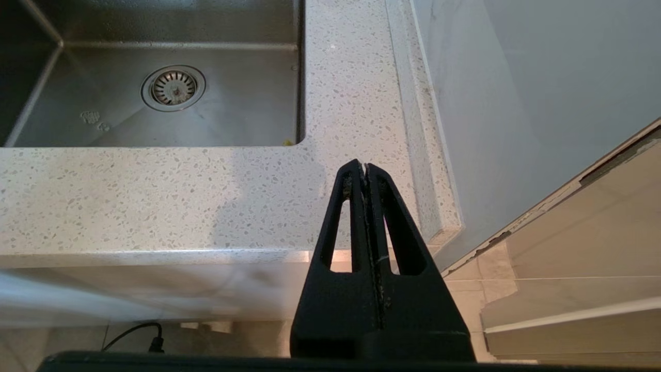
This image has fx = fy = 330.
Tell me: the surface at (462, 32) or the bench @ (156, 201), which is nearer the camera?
The surface at (462, 32)
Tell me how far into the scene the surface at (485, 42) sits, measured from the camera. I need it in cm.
~20 cm
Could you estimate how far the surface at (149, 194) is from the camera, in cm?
~30 cm
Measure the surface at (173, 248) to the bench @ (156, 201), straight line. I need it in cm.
~5 cm
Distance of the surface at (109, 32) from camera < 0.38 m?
Nope
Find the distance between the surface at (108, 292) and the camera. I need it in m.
~0.38 m
